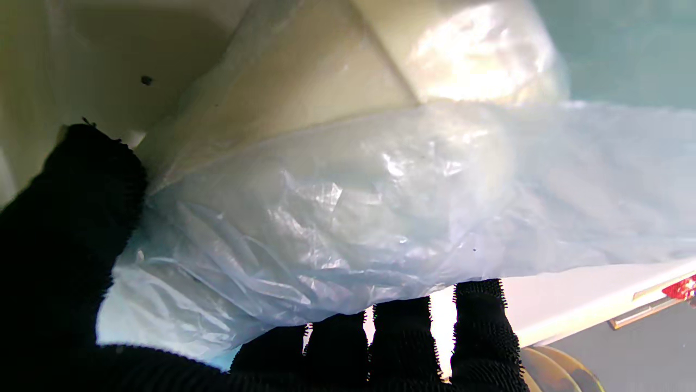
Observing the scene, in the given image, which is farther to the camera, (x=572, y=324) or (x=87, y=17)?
(x=572, y=324)

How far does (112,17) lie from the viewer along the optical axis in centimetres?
9.2

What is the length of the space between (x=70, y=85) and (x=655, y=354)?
0.422m

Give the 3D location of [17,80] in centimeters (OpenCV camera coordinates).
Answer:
(-10.6, -4.1, 9.5)

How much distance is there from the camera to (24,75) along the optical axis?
9.5 cm

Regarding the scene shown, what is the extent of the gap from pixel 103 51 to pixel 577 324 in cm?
37.5

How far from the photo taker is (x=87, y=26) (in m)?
0.091

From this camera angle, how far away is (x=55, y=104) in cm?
10.4

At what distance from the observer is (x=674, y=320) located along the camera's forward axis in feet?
0.819

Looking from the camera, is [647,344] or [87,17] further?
[647,344]

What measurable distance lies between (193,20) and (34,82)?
57 millimetres

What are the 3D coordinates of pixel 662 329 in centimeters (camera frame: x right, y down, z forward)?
(27.8, 10.6, 25.0)

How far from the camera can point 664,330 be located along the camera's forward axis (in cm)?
24.9

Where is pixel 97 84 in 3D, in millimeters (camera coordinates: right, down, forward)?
(-86, -43, 104)

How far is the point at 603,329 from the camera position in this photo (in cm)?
26.6

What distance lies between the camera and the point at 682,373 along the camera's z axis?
0.233 m

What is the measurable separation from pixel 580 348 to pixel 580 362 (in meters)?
0.013

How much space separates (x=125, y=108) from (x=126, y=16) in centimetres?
3.3

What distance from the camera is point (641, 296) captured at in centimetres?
26.2

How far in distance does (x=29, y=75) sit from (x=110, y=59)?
0.083ft
